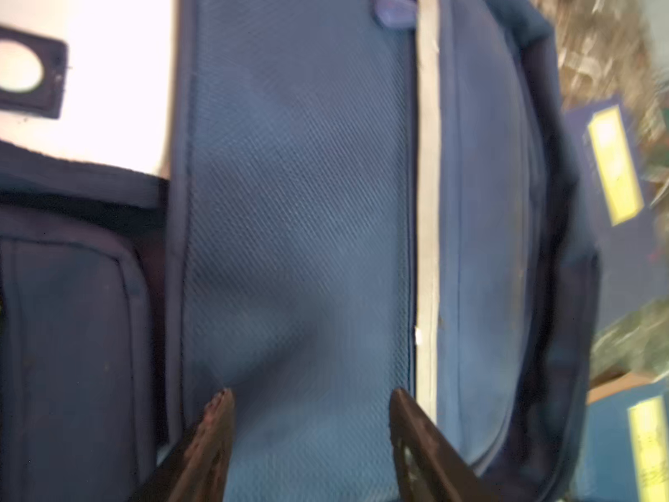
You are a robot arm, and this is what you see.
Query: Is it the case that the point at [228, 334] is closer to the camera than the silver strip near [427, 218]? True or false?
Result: True.
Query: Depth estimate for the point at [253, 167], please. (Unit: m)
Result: 0.100 m from the camera.
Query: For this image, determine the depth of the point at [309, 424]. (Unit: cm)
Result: The point at [309, 424] sits about 10.6 cm away.
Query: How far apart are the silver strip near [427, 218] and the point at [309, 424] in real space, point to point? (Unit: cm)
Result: Somewhere around 9.4 cm.
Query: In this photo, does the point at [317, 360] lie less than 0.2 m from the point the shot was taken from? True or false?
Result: True.
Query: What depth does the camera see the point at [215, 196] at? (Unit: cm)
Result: I'd say 9.4 cm.
